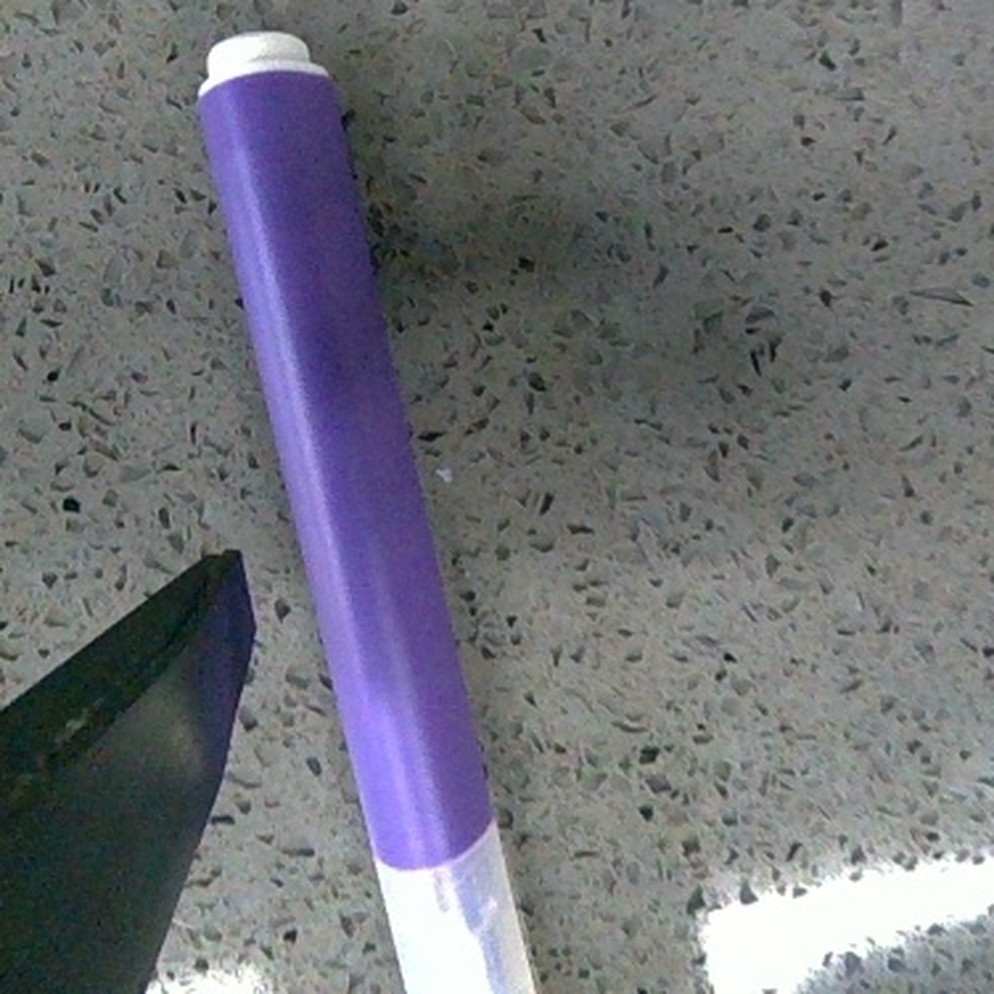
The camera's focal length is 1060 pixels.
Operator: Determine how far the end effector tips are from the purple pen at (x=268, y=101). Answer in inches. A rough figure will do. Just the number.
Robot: 3
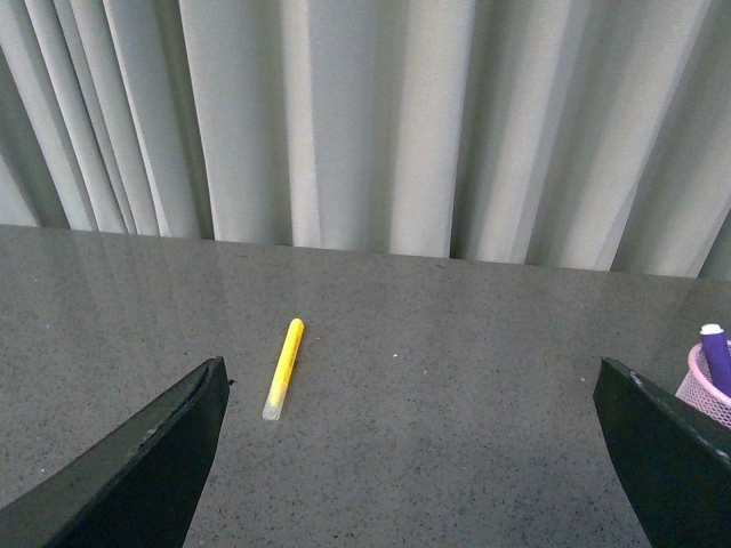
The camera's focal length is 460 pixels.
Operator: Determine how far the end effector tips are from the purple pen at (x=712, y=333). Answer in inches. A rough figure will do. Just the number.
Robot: 14
